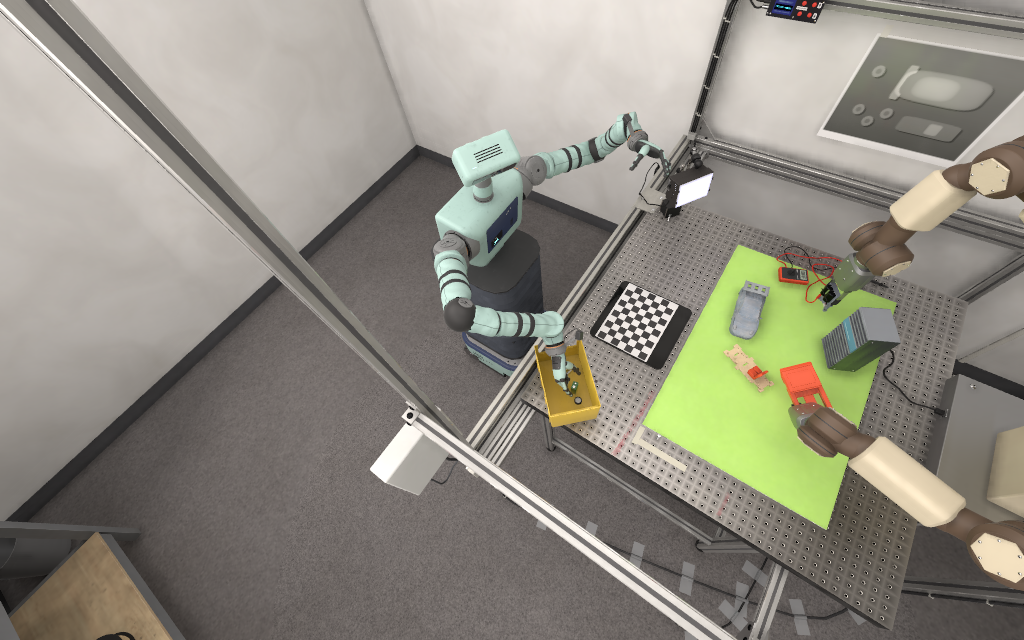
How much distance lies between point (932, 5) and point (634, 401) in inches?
55.98

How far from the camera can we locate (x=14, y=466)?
208.0 centimetres

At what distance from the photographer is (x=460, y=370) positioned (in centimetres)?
239.0

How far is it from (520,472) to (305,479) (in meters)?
1.162

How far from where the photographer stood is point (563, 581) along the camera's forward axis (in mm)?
1818

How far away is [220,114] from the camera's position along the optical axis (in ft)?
6.973

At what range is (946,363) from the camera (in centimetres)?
122.7

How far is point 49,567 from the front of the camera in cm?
205.9

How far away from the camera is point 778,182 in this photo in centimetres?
184.8

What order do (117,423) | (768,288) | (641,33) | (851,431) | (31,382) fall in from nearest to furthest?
(851,431) < (768,288) < (641,33) < (31,382) < (117,423)

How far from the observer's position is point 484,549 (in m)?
1.916

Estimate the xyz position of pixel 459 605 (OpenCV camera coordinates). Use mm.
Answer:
(-236, 1282, 1819)

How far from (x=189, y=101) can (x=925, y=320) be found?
3187 millimetres

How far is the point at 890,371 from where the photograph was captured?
1234mm

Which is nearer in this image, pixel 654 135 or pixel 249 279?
pixel 654 135

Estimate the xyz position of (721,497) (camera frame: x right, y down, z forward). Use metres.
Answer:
(0.579, 0.491, 1.119)

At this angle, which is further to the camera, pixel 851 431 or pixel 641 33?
pixel 641 33

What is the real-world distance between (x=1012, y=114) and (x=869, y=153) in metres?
0.349

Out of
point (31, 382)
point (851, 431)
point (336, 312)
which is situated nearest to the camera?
point (336, 312)

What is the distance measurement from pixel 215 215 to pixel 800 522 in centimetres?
139.4

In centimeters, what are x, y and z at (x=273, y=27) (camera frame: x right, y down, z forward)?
(-126.3, -154.9, 214.5)

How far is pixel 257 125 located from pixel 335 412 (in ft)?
5.552

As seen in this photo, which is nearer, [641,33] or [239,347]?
[641,33]
